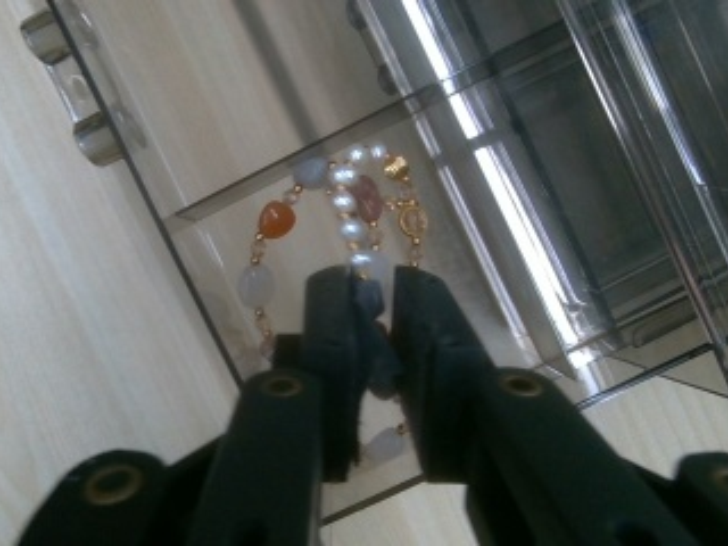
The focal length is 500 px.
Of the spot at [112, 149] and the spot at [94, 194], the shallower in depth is the spot at [112, 149].
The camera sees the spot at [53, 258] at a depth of 181 millimetres.
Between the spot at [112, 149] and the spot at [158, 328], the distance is 98 millimetres.
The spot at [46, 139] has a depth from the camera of 179 millimetres.
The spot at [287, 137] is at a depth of 189 millimetres.
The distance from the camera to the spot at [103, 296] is 183 millimetres.
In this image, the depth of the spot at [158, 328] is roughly 186 millimetres.
